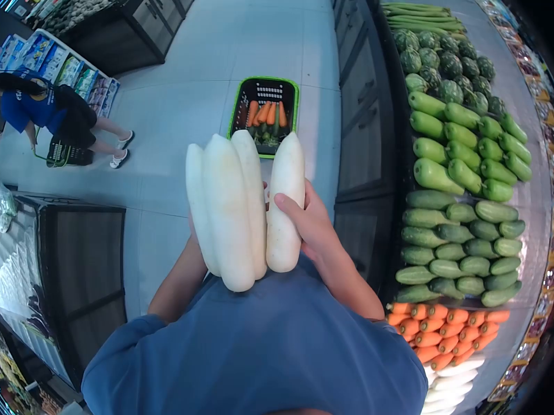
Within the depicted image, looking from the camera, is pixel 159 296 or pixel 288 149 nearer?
pixel 288 149

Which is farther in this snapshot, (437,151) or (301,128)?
(301,128)

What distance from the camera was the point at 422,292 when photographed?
1.675 ft

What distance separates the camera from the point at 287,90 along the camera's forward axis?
3.956ft

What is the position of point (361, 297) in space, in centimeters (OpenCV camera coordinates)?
(16.6, 17.2, 36.1)

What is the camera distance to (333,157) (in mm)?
1519

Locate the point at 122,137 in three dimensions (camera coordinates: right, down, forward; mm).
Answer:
(-1423, -661, 1520)

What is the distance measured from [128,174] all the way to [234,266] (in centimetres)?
181.8

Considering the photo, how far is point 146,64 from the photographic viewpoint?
1.601 metres

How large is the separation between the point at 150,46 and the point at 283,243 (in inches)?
92.23

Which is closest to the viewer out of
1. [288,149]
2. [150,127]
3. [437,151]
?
[288,149]

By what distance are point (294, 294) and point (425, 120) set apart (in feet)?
2.127

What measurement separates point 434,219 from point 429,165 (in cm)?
16.2

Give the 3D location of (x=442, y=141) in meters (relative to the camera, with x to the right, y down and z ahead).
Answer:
(0.561, -0.214, 0.527)

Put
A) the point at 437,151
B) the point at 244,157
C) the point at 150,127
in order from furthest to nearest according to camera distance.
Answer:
the point at 150,127, the point at 437,151, the point at 244,157

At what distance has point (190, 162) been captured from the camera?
0.340 meters

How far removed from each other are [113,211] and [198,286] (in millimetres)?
1607

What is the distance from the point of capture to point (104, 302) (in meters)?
1.274

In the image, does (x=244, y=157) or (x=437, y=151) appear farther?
(x=437, y=151)

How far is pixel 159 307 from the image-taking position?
365 millimetres

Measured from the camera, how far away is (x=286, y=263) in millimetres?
346

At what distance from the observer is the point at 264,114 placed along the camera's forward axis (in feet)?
4.306

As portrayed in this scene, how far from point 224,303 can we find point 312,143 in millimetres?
1473
